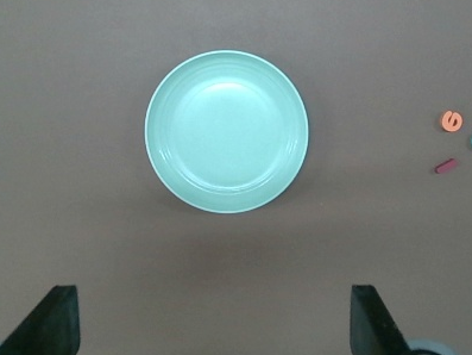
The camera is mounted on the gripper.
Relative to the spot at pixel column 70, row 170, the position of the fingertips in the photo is lower.
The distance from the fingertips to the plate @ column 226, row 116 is 41.3 cm.
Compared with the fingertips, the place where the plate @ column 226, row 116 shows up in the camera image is higher.
